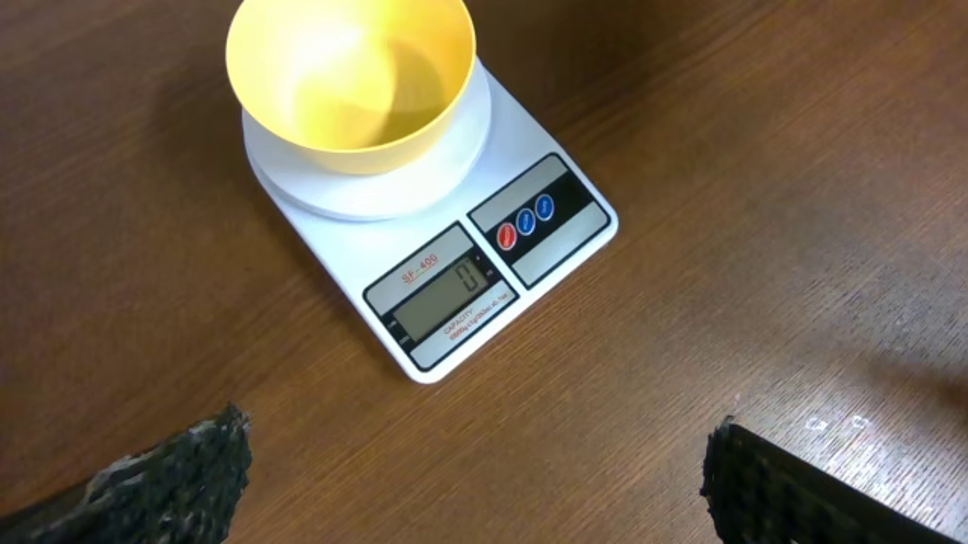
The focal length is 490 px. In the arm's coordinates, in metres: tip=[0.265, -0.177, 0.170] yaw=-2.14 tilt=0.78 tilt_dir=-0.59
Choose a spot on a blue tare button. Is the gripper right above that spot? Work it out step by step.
Blue tare button: pixel (546, 204)
Spot straight below the gripper: (474, 441)
Offset right in the picture ≈ 0.040 m
Offset up in the picture ≈ 0.132 m
Picture right, in the arm's axes = (cos(yaw), sin(yaw)) = (cos(-2.14), sin(-2.14)) = (-0.539, -0.842)
Picture up, in the arm's axes = (-sin(yaw), cos(yaw)) = (0.842, -0.539)
Move = offset right * picture right + offset up * picture up = 0.040 * (-0.539, -0.842) + 0.132 * (0.842, -0.539) = (0.090, -0.105) m
Goal = tip + move = (0.265, -0.177) + (0.090, -0.105) = (0.355, -0.282) m
Distance to move = sqrt(0.090^2 + (-0.105)^2) = 0.138 m
Lined up (within 0.02 m)? 0.138 >= 0.02, so no
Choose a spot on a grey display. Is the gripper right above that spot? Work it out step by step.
Grey display: pixel (459, 284)
Spot straight below the gripper: (474, 441)
Offset right in the picture ≈ -0.010 m
Offset up in the picture ≈ 0.083 m
Picture right, in the arm's axes = (cos(yaw), sin(yaw)) = (cos(-2.14), sin(-2.14)) = (-0.539, -0.842)
Picture up, in the arm's axes = (-sin(yaw), cos(yaw)) = (0.842, -0.539)
Move = offset right * picture right + offset up * picture up = -0.010 * (-0.539, -0.842) + 0.083 * (0.842, -0.539) = (0.075, -0.036) m
Goal = tip + move = (0.265, -0.177) + (0.075, -0.036) = (0.340, -0.213) m
Distance to move = sqrt(0.075^2 + (-0.036)^2) = 0.083 m
Lined up (within 0.02 m)? 0.083 >= 0.02, so no
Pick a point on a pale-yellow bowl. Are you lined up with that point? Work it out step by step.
Pale-yellow bowl: pixel (351, 68)
Spot straight below the gripper: (474, 441)
Offset right in the picture ≈ -0.075 m
Offset up in the picture ≈ 0.204 m
Picture right, in the arm's axes = (cos(yaw), sin(yaw)) = (cos(-2.14), sin(-2.14)) = (-0.539, -0.842)
Picture up, in the arm's axes = (-sin(yaw), cos(yaw)) = (0.842, -0.539)
Move = offset right * picture right + offset up * picture up = -0.075 * (-0.539, -0.842) + 0.204 * (0.842, -0.539) = (0.212, -0.047) m
Goal = tip + move = (0.265, -0.177) + (0.212, -0.047) = (0.477, -0.224) m
Distance to move = sqrt(0.212^2 + (-0.047)^2) = 0.217 m
Lined up (within 0.02 m)? 0.217 >= 0.02, so no
